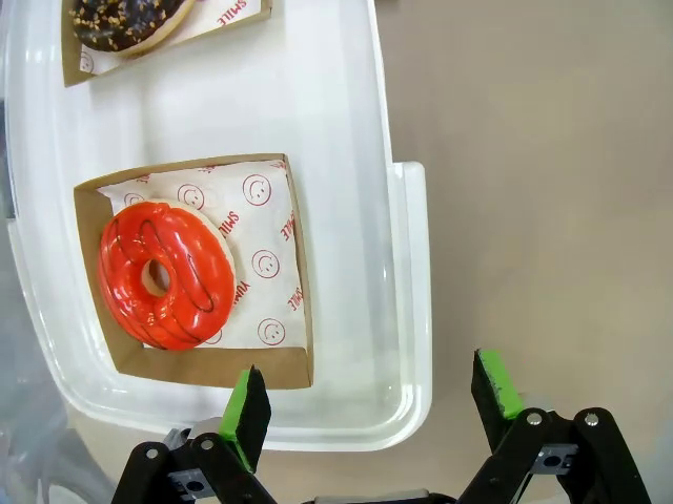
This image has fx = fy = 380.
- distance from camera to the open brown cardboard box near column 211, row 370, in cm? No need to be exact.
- ~23 centimetres
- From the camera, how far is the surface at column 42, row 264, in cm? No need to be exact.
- ~24 centimetres
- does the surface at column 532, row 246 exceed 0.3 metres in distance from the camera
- Nope
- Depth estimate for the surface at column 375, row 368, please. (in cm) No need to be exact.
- ~24 centimetres
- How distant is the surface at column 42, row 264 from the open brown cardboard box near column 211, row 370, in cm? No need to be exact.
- ~17 centimetres
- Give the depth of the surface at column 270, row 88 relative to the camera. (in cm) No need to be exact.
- ~20 centimetres
